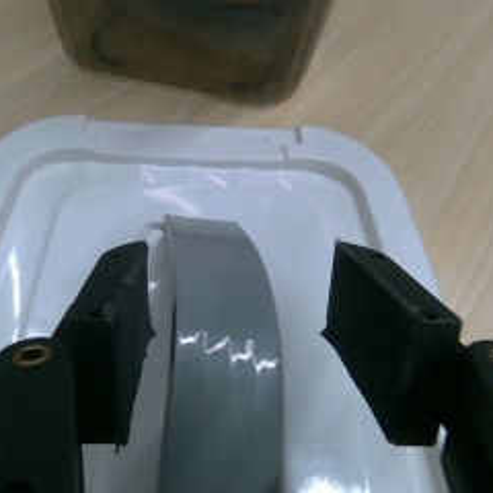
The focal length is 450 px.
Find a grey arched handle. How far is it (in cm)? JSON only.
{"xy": [224, 339], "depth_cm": 8.9}
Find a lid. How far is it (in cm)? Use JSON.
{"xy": [21, 206], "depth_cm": 17.4}
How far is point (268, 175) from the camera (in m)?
0.185
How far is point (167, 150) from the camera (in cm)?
18.8
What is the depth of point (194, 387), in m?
0.093
